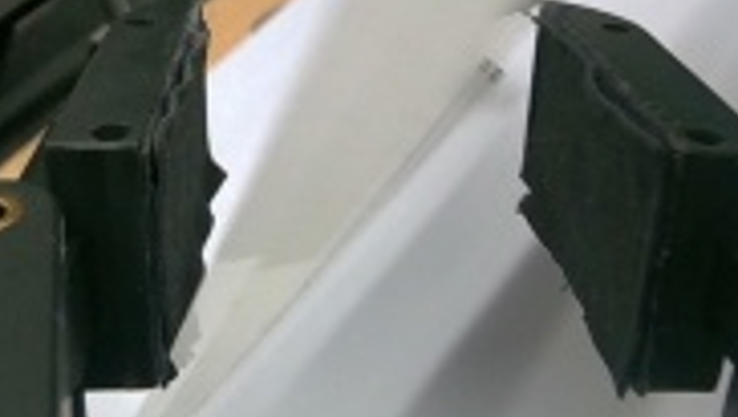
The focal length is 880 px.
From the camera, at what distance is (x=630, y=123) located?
88 millimetres

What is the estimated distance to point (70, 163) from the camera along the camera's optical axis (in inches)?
3.12

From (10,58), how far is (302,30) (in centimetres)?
193.3

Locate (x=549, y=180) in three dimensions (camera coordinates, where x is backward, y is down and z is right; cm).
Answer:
(-11.1, -0.4, 2.2)

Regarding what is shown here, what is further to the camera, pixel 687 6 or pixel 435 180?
pixel 687 6

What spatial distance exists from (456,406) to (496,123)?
0.139 meters

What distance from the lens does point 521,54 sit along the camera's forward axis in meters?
0.410

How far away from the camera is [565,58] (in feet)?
0.335

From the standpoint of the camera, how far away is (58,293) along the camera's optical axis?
0.067 meters

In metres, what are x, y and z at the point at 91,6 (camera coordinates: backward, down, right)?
(-2.274, -0.541, -0.745)

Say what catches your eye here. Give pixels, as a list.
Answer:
- plate [371,87]

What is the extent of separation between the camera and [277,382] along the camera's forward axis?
31.0 centimetres

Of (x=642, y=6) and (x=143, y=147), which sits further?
(x=642, y=6)

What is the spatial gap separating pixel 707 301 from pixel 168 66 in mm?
60

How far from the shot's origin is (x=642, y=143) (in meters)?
0.085

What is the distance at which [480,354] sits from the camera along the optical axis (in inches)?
11.61

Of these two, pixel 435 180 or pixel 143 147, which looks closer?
pixel 143 147

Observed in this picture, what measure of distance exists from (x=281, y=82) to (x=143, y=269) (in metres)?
0.377
